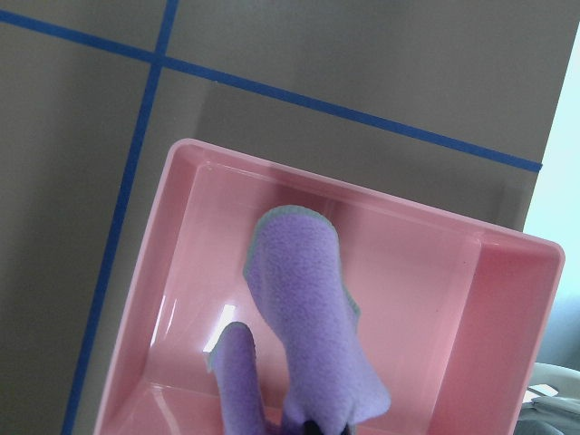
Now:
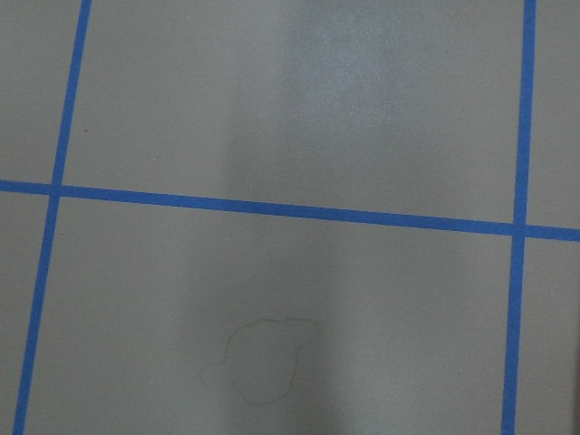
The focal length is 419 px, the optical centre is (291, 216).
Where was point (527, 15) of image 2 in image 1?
out of view
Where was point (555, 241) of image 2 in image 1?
[185, 74]
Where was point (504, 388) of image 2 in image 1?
[120, 187]
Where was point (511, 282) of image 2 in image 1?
[142, 101]
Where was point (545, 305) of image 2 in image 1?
[166, 125]
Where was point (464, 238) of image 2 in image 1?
[108, 57]
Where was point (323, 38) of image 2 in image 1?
out of view
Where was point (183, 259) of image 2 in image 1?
out of view
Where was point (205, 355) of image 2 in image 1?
out of view
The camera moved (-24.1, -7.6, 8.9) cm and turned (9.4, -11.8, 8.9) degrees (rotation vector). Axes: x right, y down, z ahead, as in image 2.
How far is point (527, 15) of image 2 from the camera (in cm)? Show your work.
Match in image 1: out of view, so can't triangulate
Depth ~ 35.5 cm
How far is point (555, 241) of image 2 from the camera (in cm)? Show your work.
Match in image 1: (185, 74)
Lens distortion: small
Corrected for the turn = (185, 74) rotated by (-9.4, 11.8, -8.9) degrees = (262, 161)
Parallax in x = 262 - 555 = -293 px
Pixels from centre = 262 - 291 = -29 px
Depth = (focal length * move right - pixels from centre * move ahead) / parallax = (419 * (-24.1) - (-29) * 8.9) / (-293) = (-10097.9 - (-258.1)) / (-293) = -9839.8 / (-293) = 33.6 cm
